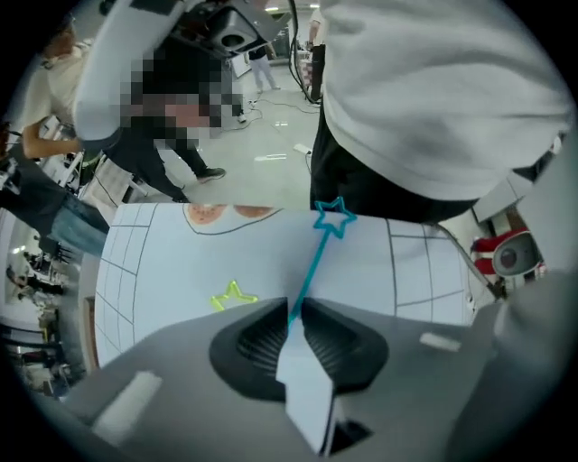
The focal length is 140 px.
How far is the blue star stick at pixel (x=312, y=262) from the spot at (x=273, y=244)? 40 mm
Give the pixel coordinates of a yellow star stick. (x=233, y=296)
